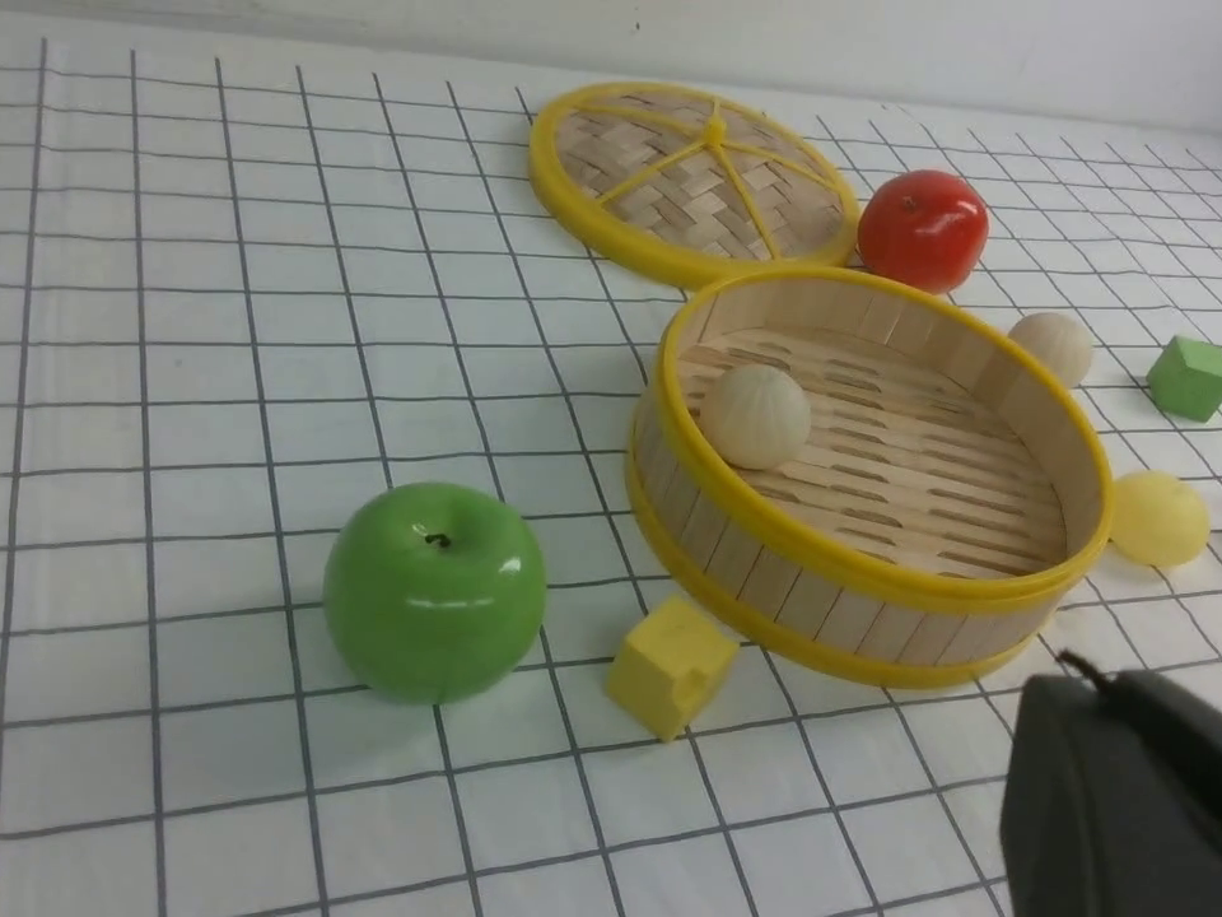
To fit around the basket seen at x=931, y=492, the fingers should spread 20.3 cm.
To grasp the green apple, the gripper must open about 7.8 cm.
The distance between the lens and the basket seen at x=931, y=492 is 57.8 cm.
